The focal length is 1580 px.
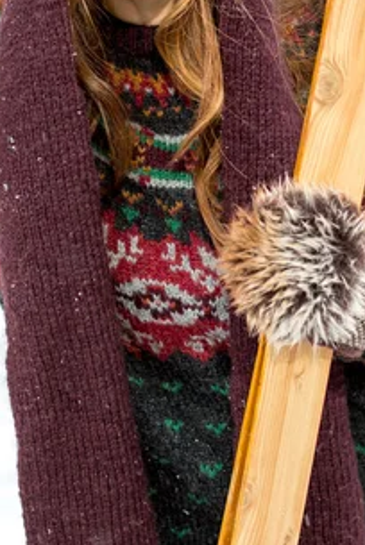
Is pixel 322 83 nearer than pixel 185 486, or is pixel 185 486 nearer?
pixel 322 83

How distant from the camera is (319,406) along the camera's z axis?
188cm

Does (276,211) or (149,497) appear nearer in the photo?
(276,211)

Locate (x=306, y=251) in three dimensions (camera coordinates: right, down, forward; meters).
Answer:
(0.15, -0.03, 1.85)

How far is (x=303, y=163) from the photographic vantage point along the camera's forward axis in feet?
6.22

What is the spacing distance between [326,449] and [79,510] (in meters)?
0.33

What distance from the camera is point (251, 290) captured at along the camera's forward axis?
188 centimetres

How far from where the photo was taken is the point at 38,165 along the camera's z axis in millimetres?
2076

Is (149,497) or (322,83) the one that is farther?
(149,497)

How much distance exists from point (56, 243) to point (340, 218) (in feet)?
1.38

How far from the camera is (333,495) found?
6.78 ft

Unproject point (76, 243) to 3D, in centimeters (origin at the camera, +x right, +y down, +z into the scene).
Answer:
(-14, -4, 208)

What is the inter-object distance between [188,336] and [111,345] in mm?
137

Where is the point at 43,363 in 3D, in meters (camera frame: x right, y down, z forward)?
(-0.18, 0.12, 2.08)

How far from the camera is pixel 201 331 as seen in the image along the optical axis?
7.13 ft

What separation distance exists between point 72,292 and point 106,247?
11 centimetres

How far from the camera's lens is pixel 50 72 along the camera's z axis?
6.77ft

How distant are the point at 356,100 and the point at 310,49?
32 cm

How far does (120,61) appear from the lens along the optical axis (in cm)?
221

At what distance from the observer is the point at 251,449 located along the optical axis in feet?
6.08

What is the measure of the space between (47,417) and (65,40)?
19.5 inches
